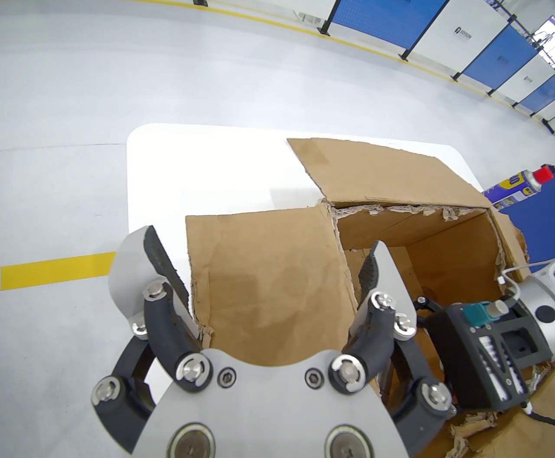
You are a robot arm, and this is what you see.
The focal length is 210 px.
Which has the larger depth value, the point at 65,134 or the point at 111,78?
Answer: It would be the point at 111,78.
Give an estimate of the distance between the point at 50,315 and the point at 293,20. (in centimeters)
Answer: I get 328.5 centimeters.
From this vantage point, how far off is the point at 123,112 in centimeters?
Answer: Roughly 113.6 centimeters from the viewpoint.
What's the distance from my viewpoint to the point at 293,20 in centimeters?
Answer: Maybe 220.3 centimeters.
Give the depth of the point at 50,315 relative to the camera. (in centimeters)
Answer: Maybe 71.8 centimeters.
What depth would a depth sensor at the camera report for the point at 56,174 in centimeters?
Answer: 91.0 centimeters or so.
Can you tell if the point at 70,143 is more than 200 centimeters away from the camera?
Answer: nope
